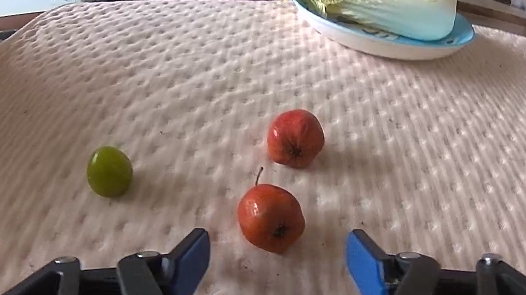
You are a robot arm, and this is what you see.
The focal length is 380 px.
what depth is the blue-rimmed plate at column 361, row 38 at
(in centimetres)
31.9 centimetres or so.
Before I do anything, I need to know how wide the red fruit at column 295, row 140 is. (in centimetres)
It's about 3.3 centimetres across.
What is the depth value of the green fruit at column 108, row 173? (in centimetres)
18.4 centimetres or so.
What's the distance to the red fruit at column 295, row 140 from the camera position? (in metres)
Estimated at 0.207 metres.
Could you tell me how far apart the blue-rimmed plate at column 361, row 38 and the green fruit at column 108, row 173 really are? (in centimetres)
Best guess: 24.0 centimetres.
